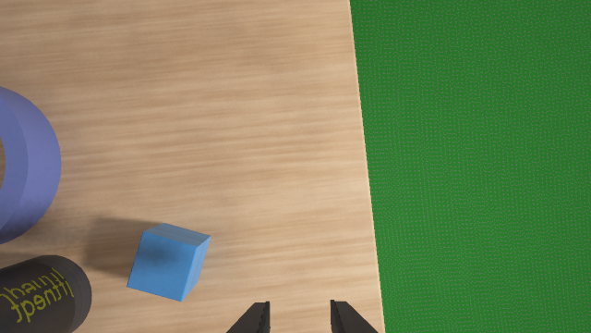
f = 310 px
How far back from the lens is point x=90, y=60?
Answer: 0.188 m
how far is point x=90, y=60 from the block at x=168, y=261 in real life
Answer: 0.132 m
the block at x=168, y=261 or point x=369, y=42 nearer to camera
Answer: the block at x=168, y=261
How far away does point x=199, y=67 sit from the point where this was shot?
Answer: 0.190 m
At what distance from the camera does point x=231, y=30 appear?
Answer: 0.191 m
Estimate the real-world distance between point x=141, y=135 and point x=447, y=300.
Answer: 1.055 m
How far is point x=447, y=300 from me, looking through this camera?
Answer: 0.962 m
